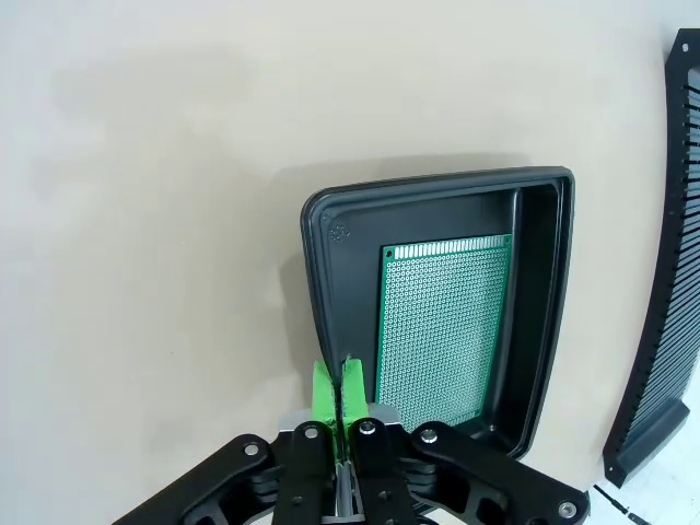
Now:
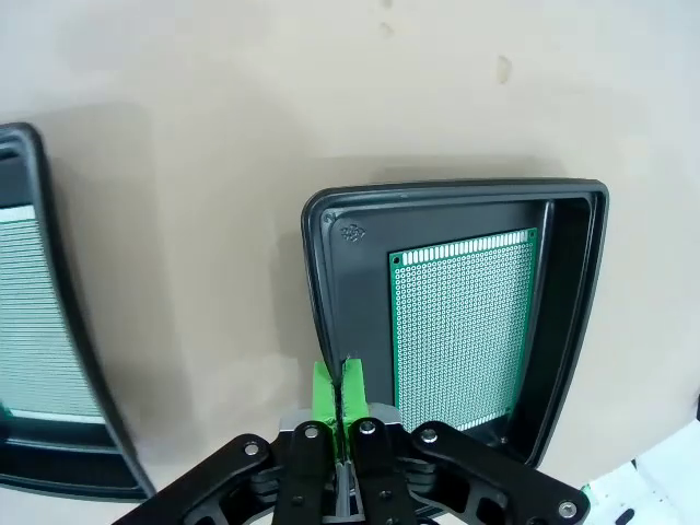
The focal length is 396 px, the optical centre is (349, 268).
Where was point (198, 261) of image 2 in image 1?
out of view
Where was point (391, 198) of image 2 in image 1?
moved
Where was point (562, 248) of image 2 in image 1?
moved
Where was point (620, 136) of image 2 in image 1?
[13, 319]
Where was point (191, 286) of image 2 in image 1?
out of view
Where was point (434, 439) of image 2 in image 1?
on the gripper
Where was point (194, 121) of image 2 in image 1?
out of view
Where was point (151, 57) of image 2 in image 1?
out of view
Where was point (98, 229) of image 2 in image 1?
out of view
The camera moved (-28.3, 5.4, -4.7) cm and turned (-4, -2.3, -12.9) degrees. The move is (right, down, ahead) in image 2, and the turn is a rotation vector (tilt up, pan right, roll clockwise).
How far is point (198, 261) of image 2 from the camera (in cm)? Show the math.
Match in image 1: out of view, so can't triangulate
Depth by eye ≈ 14.9 cm
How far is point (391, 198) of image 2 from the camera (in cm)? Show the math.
Match in image 1: it moved, so can't triangulate
Depth by eye ≈ 12.3 cm
